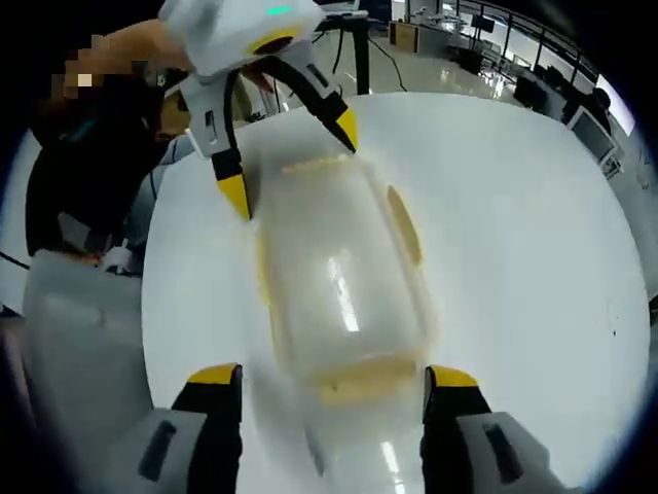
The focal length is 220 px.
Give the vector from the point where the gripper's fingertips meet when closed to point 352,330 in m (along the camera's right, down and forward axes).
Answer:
(0.003, -0.009, 0.016)

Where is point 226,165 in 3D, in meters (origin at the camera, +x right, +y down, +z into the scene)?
(-0.082, -0.078, 0.144)

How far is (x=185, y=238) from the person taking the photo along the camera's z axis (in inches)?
7.59

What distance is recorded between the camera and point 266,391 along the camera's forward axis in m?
0.132

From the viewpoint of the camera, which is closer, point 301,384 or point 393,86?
point 301,384

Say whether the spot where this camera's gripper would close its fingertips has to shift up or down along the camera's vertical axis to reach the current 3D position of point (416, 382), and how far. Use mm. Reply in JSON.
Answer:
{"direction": "down", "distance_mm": 26}

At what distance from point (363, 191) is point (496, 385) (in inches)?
7.99

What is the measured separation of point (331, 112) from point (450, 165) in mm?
138

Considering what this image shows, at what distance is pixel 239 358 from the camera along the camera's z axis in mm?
143

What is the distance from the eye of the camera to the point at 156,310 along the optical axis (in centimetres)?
16.5

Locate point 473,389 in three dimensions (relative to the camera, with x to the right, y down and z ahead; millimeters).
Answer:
(63, 55, 68)

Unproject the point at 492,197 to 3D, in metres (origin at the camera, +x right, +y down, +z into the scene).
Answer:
(0.171, -0.071, 0.174)

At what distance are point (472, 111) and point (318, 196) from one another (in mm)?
330

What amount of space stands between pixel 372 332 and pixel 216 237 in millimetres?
164

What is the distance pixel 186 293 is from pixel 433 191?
0.823ft

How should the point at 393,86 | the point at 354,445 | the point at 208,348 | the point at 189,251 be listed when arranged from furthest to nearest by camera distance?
the point at 393,86
the point at 189,251
the point at 208,348
the point at 354,445

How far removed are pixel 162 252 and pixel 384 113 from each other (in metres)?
0.330

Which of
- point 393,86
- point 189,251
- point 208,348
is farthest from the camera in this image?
point 393,86

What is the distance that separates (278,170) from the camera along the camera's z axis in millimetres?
211

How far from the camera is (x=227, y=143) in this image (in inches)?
5.18

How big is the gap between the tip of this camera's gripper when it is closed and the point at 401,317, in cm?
4.5

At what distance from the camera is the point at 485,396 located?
4.34 inches

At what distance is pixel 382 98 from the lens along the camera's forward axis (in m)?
0.260

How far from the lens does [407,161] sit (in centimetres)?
19.9

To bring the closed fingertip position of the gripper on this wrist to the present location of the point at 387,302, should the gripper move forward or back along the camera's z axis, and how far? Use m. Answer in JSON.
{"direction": "forward", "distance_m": 0.021}

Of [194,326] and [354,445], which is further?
[194,326]

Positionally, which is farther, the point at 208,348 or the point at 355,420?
the point at 208,348
